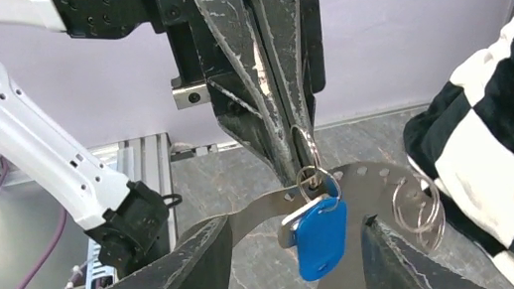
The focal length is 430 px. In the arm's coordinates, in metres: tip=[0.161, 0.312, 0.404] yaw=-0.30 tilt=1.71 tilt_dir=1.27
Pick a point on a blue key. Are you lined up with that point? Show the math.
Blue key: pixel (321, 225)
Going straight down, the gripper lands at: (296, 229)
Offset right in the image ≈ 0.009 m
Offset up in the image ≈ 0.003 m
Image right, in the arm's axes = (cos(yaw), sin(yaw)) = (cos(-0.30), sin(-0.30)) = (0.955, -0.296)
Image up, in the arm's axes = (-sin(yaw), cos(yaw)) = (0.296, 0.955)
Move = offset right × image right + offset up × image up = 0.009 × (0.955, -0.296) + 0.003 × (0.296, 0.955) = (0.009, 0.000) m
Target = tip + move = (0.161, 0.312) + (0.009, 0.000) = (0.170, 0.312) m
Distance to move = √(0.009² + 0.000²) = 0.009 m
Lined up (within 0.02 m)? 0.009 < 0.02, so yes
